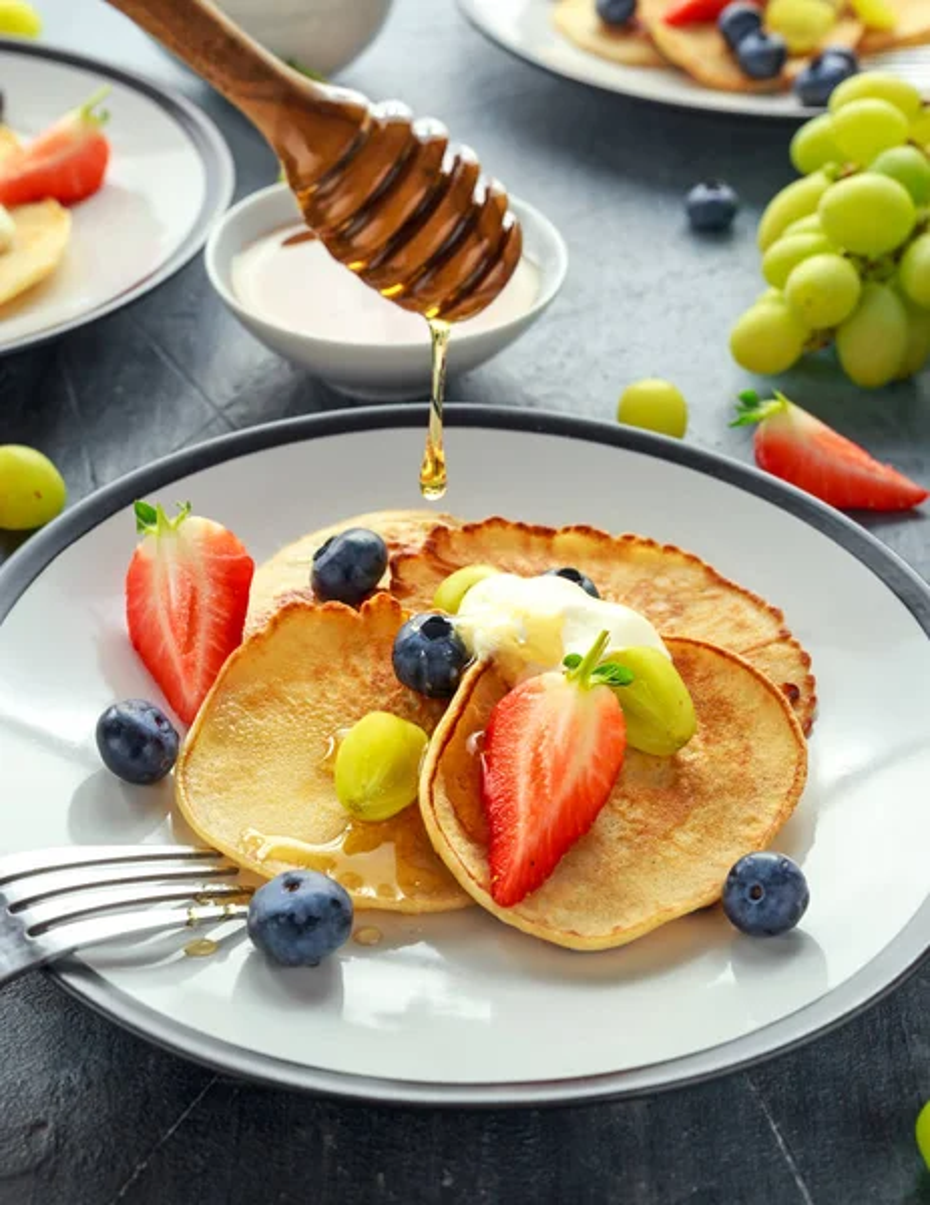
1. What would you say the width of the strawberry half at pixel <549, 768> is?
0.022 metres.
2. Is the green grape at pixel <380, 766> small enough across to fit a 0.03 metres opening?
Yes.
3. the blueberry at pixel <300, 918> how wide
0.017 metres.
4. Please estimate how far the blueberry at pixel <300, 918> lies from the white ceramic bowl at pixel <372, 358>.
0.185 metres.
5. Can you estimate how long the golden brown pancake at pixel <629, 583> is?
0.076 metres.
